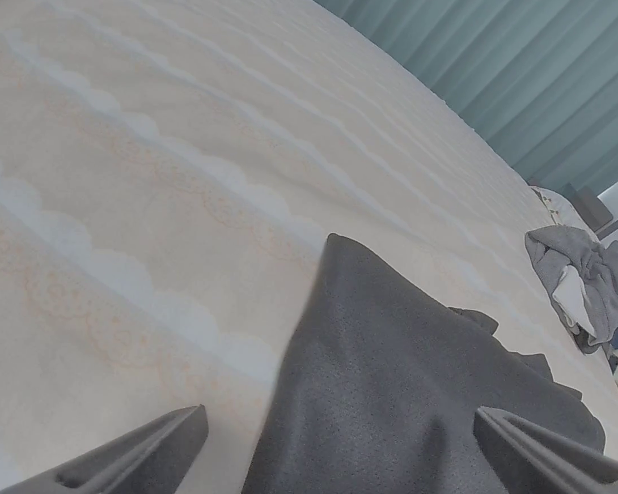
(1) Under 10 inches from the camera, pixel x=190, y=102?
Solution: Yep
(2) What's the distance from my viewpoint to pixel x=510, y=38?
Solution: 102.2 centimetres
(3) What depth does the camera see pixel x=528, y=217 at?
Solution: 62.6 centimetres
